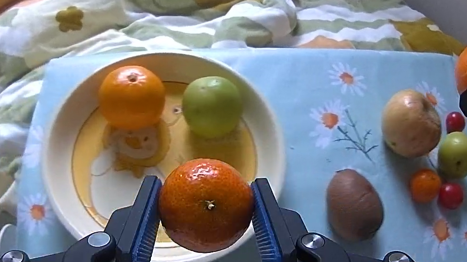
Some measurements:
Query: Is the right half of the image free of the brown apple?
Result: No.
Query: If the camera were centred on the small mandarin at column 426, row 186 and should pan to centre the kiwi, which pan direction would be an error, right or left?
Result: Right.
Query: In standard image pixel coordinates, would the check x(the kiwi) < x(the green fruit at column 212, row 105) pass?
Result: No.
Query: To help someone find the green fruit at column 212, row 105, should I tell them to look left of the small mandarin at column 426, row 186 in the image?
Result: Yes.
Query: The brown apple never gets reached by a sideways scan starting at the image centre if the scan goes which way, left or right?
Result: Left.
